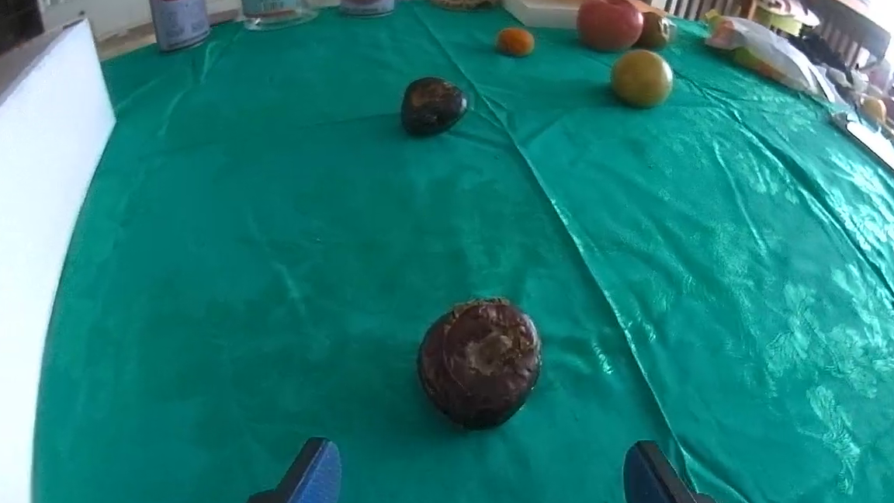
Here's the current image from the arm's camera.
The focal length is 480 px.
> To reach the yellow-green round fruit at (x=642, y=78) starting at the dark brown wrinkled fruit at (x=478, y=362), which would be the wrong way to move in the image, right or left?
Left
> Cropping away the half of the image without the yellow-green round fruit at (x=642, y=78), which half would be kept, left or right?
Right
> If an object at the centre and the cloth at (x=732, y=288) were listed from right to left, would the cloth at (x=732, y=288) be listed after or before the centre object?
Before
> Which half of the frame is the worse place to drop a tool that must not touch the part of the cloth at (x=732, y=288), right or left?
Right
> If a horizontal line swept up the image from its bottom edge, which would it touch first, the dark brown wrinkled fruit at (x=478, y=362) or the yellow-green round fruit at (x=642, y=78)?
The dark brown wrinkled fruit
